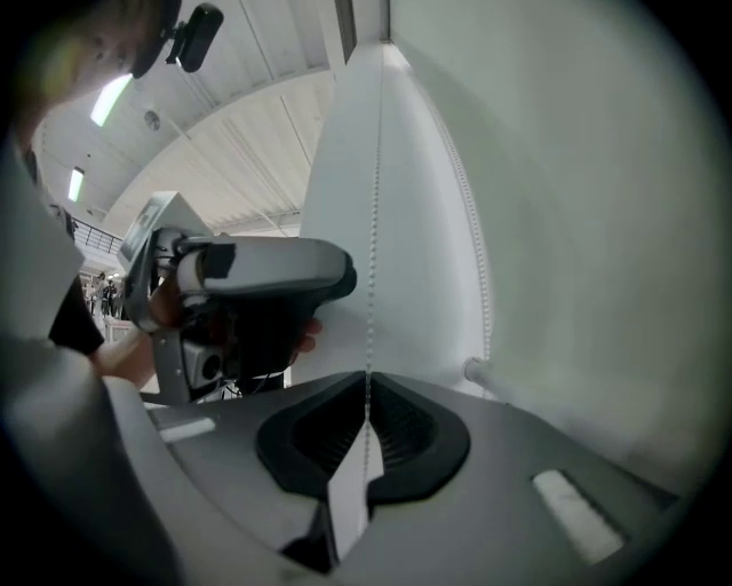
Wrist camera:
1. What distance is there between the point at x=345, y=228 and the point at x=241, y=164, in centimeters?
About 251 cm.
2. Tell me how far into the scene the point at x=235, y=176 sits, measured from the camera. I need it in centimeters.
It's about 171 cm away.
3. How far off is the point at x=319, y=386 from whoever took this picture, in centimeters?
Looks like 8 cm.
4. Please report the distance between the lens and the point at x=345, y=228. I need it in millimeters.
About 184 mm.
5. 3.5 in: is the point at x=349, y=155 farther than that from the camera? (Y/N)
Y
